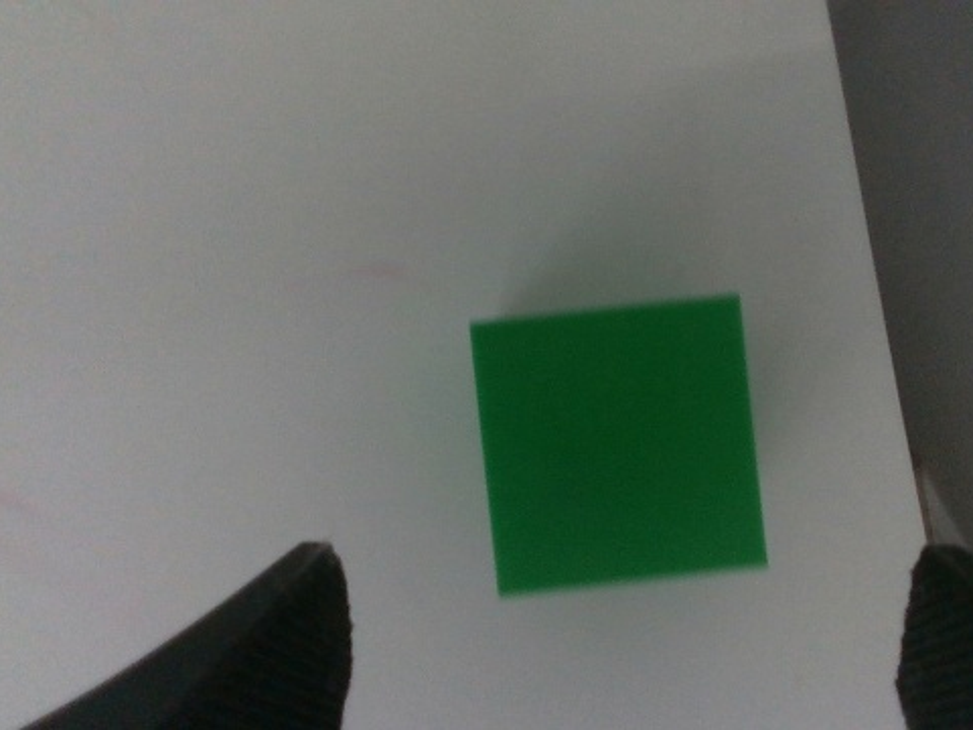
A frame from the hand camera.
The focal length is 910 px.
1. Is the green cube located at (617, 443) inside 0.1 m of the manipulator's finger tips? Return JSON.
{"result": true}
